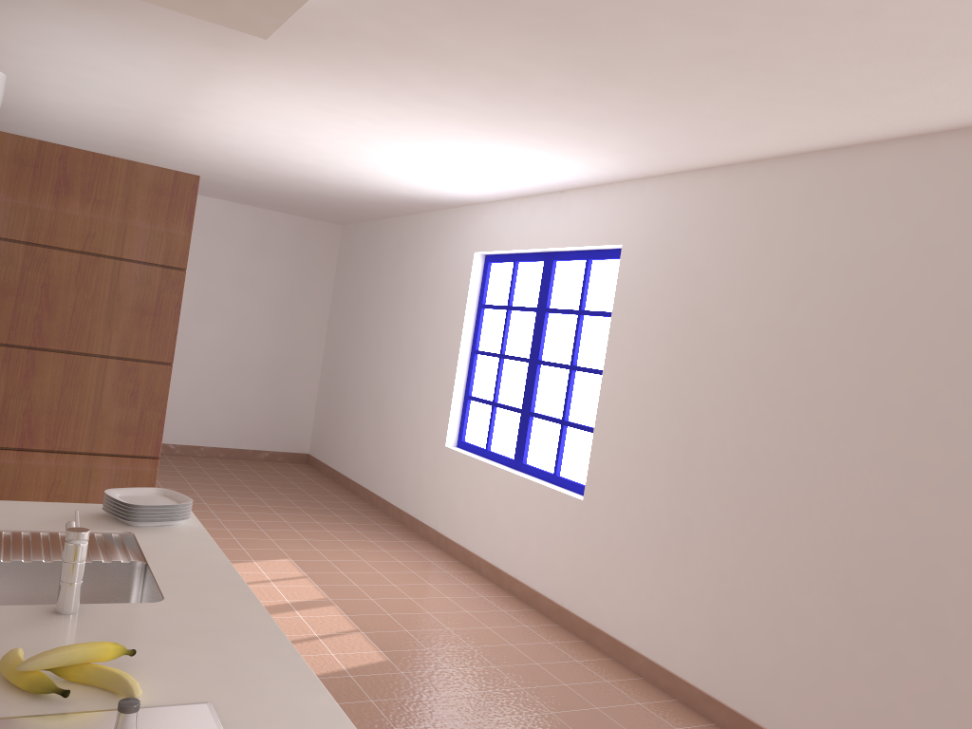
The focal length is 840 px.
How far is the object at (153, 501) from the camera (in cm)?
254.9
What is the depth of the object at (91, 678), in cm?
143.0
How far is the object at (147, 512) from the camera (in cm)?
254.9
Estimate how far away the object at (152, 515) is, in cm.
255.0
